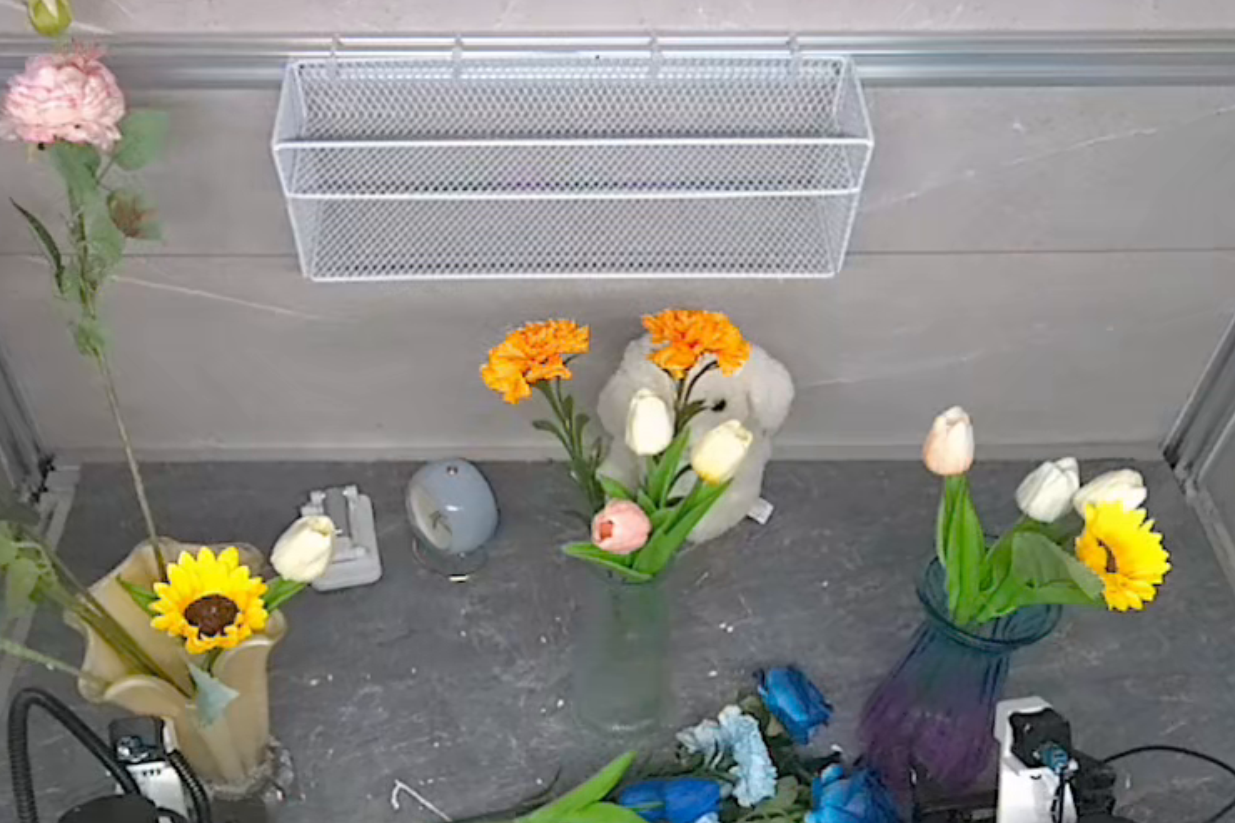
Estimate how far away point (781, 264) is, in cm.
97.0
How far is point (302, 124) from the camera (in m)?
0.94
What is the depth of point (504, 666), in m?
1.07
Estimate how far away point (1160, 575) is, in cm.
78.7
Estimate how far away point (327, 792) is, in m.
1.00
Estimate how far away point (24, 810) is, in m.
0.66
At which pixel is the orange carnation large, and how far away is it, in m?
(681, 339), 0.829 m
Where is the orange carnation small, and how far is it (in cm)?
(539, 353), 80.9 cm
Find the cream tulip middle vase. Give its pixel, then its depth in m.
(648, 426), 0.830 m
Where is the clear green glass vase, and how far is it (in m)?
(626, 625), 0.942 m
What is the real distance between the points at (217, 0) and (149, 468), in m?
0.48
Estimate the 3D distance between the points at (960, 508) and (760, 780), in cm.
24.2
